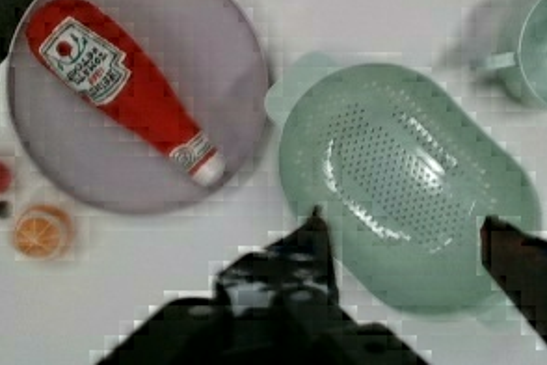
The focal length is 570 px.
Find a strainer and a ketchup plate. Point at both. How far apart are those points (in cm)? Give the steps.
Strainer: pixel (408, 189), depth ≈ 52.4 cm
Ketchup plate: pixel (95, 170), depth ≈ 56.4 cm
Difference in the image plane ≈ 29.9 cm
Depth difference = 56.4 - 52.4 = 4.0 cm
Total distance = sqrt(difference in the image plane^2 + depth difference^2) = sqrt(29.9^2 + 4.0^2) = 30.2 cm
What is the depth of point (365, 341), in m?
0.086
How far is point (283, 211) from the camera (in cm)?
57.5
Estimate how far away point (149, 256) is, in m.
0.573
